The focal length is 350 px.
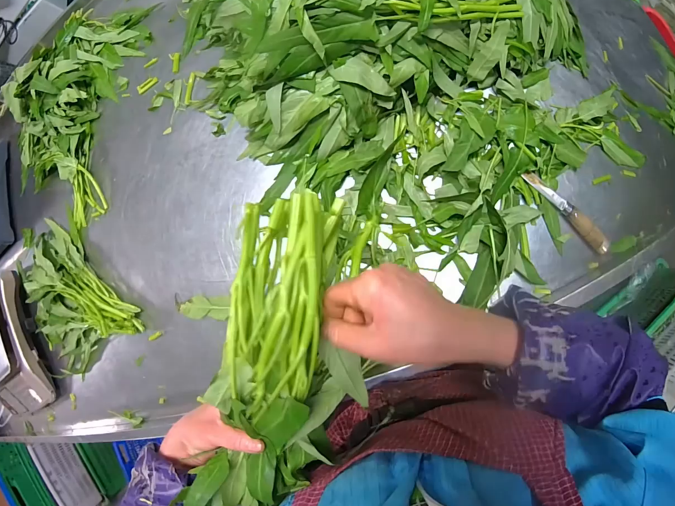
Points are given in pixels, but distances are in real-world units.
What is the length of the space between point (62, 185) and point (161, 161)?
0.291 m

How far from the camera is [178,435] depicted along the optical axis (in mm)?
272

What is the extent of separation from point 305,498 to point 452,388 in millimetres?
197

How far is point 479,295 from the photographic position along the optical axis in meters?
0.422

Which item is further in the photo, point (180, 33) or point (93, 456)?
point (93, 456)

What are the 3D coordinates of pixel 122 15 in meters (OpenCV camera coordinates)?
(-0.437, -0.544, 0.511)

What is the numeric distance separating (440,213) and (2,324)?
90.2cm

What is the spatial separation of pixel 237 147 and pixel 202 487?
44.8cm

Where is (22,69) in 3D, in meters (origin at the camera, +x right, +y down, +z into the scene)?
(-0.637, -0.418, 0.417)

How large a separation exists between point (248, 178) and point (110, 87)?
0.400m

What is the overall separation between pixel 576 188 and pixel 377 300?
395mm

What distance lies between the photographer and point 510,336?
0.215m

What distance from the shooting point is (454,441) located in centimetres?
21.9

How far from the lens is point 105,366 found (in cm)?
52.5

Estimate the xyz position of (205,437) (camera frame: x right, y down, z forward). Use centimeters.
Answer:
(-11.2, 16.5, 25.7)

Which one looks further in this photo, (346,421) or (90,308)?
(90,308)

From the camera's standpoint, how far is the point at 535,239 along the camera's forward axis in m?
0.418

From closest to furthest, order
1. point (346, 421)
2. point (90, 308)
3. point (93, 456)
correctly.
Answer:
point (346, 421) < point (90, 308) < point (93, 456)

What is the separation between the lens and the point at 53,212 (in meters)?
0.561

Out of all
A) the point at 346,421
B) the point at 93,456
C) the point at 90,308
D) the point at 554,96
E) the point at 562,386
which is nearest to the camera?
the point at 562,386

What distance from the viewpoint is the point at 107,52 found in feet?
1.706

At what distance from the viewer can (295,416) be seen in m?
0.238

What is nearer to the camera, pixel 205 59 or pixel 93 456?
pixel 205 59
